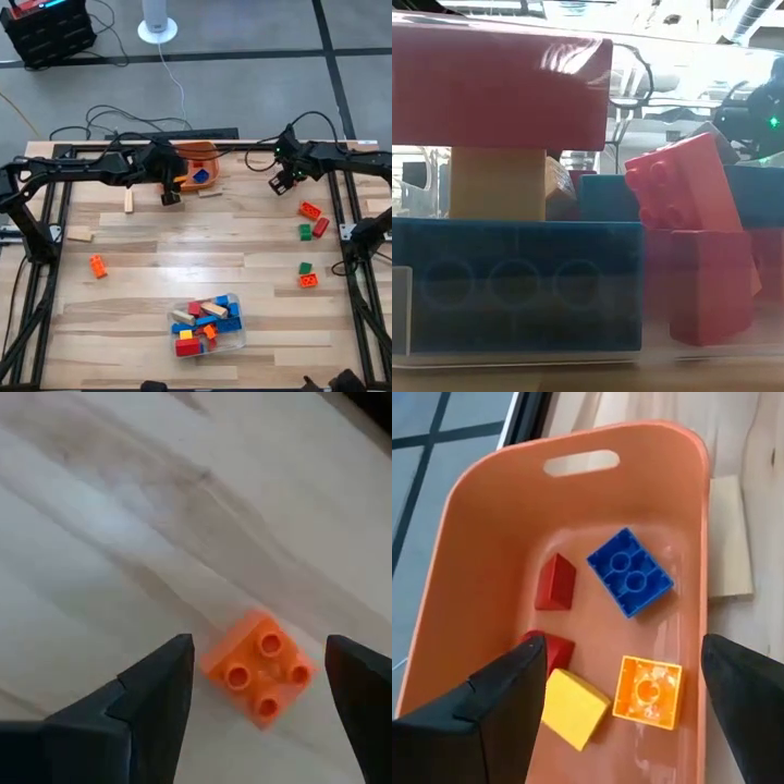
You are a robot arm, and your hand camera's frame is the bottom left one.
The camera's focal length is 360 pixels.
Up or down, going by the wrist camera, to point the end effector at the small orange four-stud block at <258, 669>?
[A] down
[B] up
A
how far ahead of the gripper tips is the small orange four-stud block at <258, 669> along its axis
1.5 centimeters
